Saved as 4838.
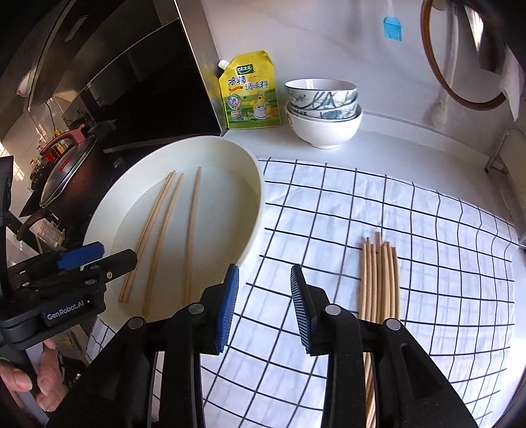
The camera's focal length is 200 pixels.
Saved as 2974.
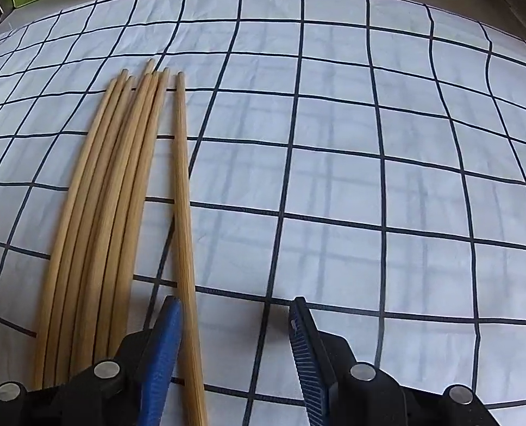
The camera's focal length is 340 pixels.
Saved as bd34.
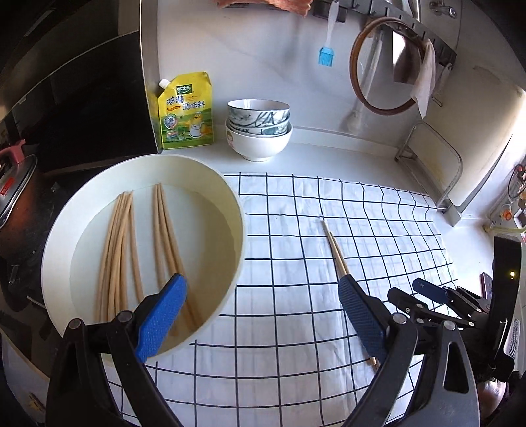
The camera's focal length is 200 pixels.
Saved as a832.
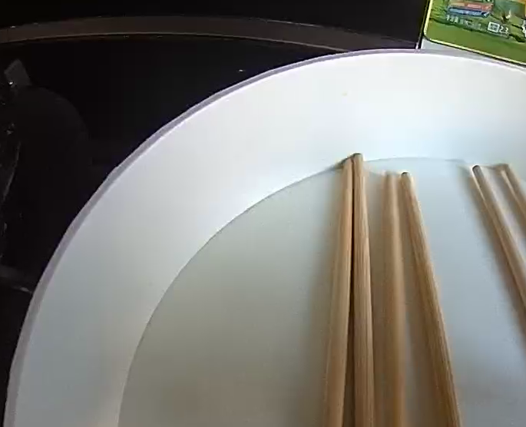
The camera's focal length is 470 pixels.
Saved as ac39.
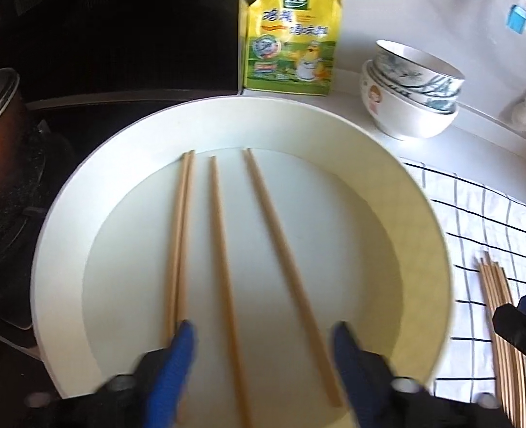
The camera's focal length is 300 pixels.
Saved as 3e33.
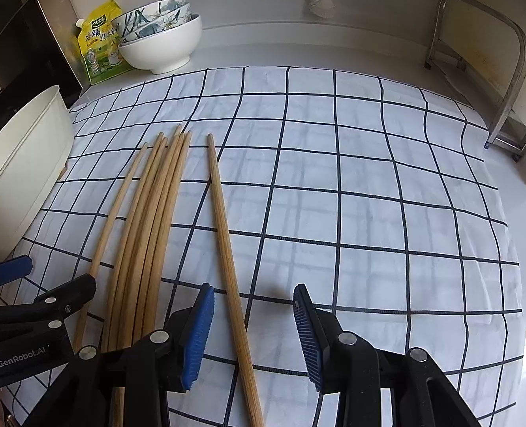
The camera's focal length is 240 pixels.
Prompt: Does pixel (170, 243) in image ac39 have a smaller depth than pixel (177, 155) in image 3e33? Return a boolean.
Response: false

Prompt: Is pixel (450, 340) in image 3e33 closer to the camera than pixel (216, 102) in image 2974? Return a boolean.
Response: true

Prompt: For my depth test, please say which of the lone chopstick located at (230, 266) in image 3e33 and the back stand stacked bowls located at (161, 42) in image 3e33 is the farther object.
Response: the back stand stacked bowls

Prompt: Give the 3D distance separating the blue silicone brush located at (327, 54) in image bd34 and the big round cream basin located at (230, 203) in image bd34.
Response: roughly 0.328 m

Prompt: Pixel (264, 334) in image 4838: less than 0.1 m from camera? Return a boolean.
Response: false

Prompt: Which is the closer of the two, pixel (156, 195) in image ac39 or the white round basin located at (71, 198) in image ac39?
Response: the white round basin located at (71, 198) in image ac39

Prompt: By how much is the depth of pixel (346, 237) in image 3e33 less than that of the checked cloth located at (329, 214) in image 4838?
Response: 0.116 m

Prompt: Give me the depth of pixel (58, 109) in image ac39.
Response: roughly 0.392 m

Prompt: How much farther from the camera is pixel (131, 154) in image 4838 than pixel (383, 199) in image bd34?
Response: 0.149 m

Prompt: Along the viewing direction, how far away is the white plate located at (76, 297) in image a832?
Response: roughly 0.132 m

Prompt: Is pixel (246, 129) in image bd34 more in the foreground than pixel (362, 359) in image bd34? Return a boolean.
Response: false

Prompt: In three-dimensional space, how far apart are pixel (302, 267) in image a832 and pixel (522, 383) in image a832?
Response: roughly 0.096 m

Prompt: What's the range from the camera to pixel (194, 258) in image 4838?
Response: roughly 0.232 m

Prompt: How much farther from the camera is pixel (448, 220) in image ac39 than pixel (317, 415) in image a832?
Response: 0.141 m

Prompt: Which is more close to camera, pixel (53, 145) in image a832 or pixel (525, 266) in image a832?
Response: pixel (525, 266) in image a832

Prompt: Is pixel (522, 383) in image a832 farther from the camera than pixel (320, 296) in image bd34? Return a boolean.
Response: false

